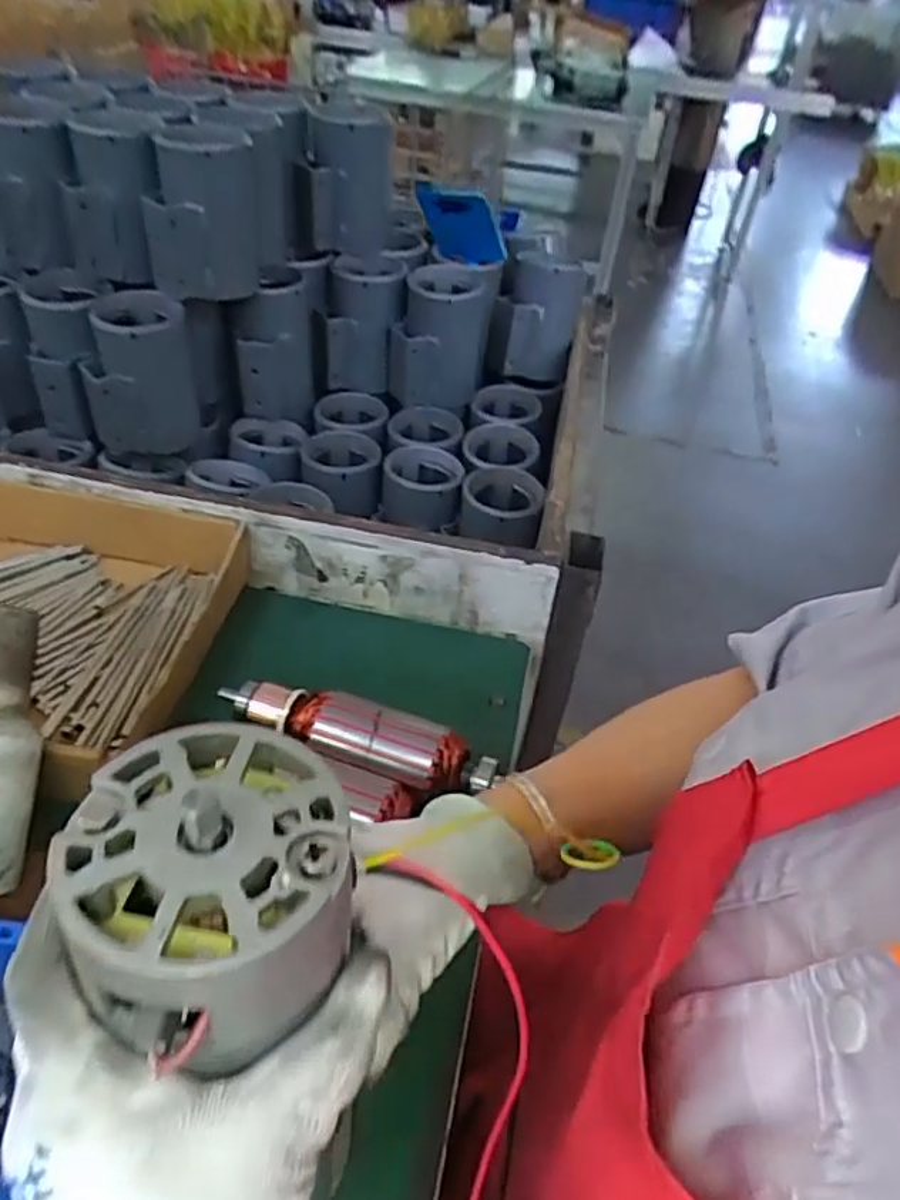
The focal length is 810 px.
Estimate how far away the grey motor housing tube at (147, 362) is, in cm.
77.5
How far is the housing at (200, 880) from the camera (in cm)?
23.4
